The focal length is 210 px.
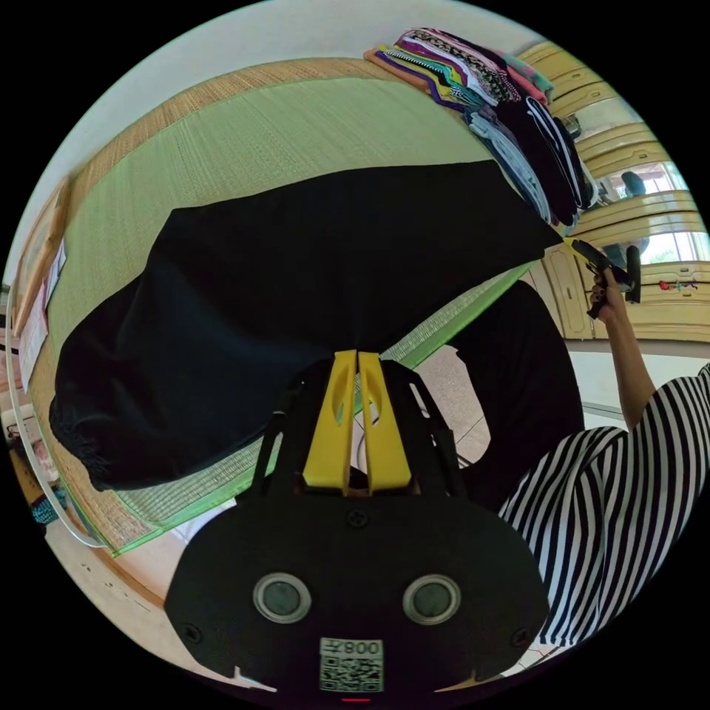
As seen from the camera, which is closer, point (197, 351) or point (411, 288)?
point (197, 351)

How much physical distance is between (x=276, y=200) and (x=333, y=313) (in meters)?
0.206

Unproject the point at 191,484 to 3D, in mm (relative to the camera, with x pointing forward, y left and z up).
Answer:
(206, 238, -173)

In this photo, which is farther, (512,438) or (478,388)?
(478,388)

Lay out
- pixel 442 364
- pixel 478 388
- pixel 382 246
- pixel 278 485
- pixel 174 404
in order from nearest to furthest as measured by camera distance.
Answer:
pixel 278 485 < pixel 174 404 < pixel 382 246 < pixel 478 388 < pixel 442 364

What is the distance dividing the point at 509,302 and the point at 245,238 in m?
0.504

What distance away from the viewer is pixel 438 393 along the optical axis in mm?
1063

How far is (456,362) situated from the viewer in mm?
1064

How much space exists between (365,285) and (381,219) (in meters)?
0.122

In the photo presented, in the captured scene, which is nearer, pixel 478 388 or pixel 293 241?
pixel 293 241

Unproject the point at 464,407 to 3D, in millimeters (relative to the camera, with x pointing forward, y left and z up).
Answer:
(1117, -623, -268)

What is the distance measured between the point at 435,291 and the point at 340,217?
19.0 centimetres

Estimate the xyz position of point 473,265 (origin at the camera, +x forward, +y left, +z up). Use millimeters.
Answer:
(329, -213, 179)

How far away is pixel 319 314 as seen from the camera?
0.261 metres

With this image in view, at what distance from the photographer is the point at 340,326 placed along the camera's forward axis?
0.268m

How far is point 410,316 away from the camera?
0.999 feet

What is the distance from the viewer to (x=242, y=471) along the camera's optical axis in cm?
22.5

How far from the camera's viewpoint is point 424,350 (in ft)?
1.017

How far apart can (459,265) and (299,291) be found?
276mm

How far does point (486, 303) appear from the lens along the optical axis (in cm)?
34.7

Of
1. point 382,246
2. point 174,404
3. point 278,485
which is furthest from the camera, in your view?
point 382,246

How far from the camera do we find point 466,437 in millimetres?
1138

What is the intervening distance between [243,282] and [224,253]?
5.9 cm
